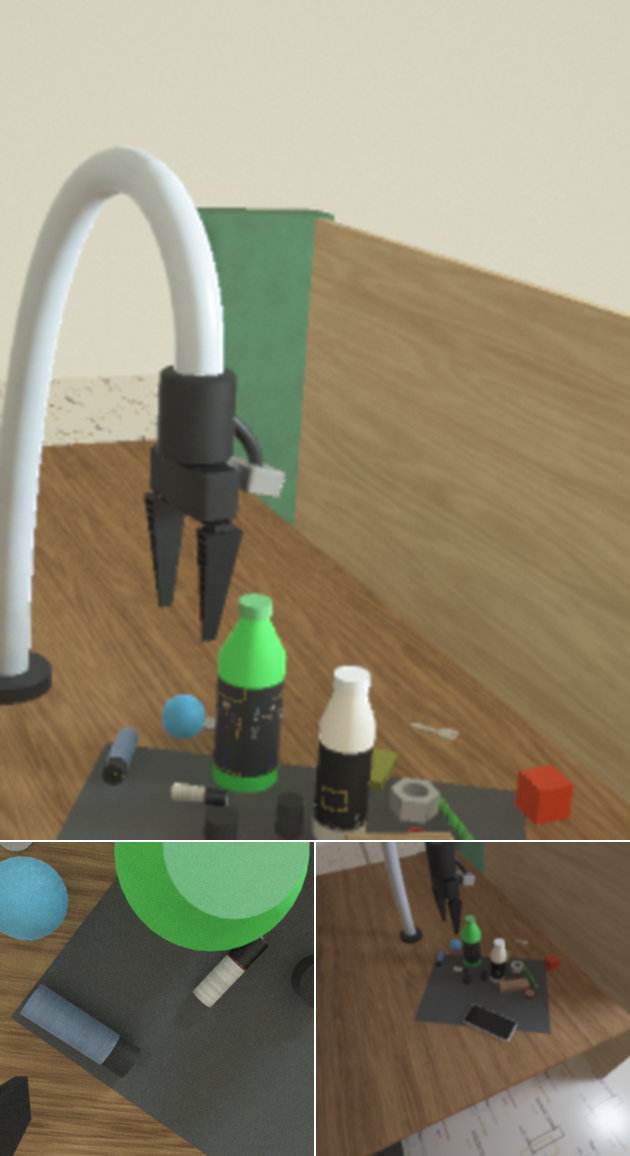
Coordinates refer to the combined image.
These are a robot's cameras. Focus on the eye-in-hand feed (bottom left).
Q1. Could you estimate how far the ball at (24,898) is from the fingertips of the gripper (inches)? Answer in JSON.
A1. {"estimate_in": 5.8}

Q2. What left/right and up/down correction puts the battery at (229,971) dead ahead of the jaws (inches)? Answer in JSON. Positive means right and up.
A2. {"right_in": 1.2, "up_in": 0.2}

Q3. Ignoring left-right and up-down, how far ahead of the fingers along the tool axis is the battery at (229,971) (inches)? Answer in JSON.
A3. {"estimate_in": 5.8}

